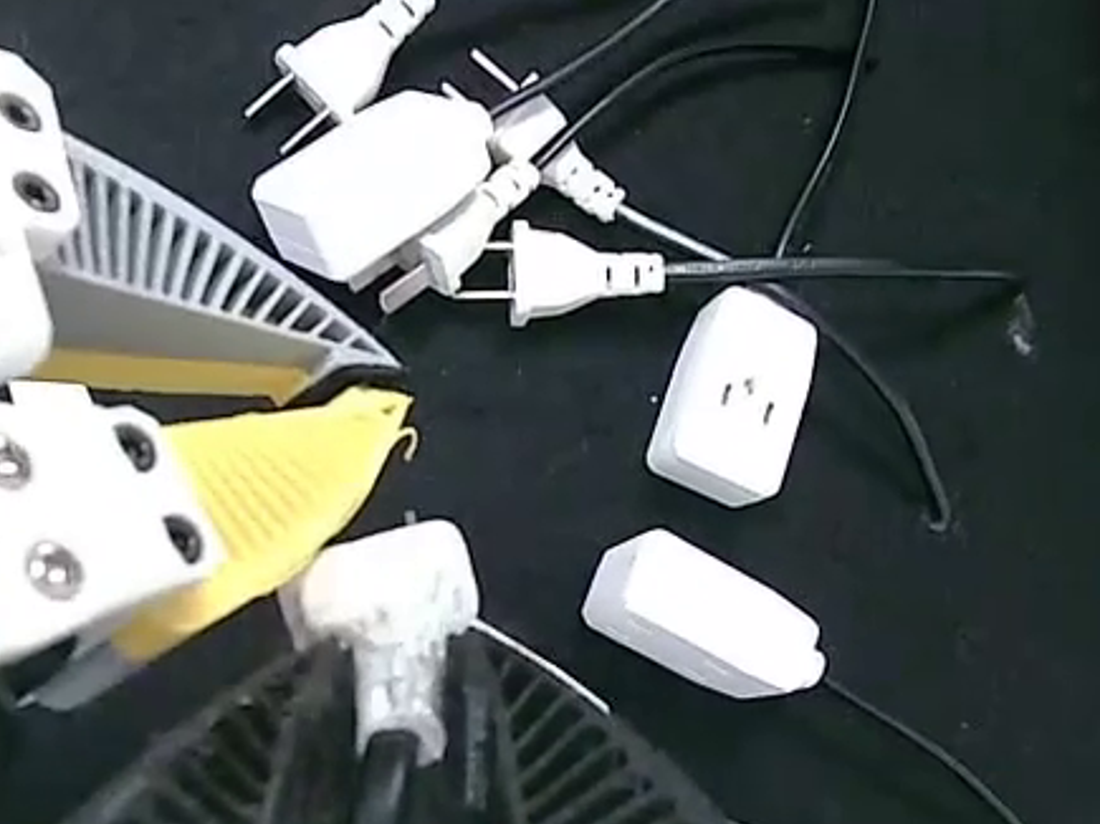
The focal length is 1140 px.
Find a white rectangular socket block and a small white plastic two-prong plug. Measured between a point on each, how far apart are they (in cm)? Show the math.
White rectangular socket block: pixel (739, 385), depth ~ 28.0 cm
Small white plastic two-prong plug: pixel (335, 66), depth ~ 26.8 cm
Difference across the image ~ 12.2 cm
Depth difference = 28.0 - 26.8 = 1.2 cm
Total distance = sqrt(difference across the image**2 + depth difference**2) = sqrt(12.2**2 + 1.2**2) = 12.3 cm
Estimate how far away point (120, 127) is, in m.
0.27
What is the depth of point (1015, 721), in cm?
30.9
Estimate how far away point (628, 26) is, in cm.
30.1
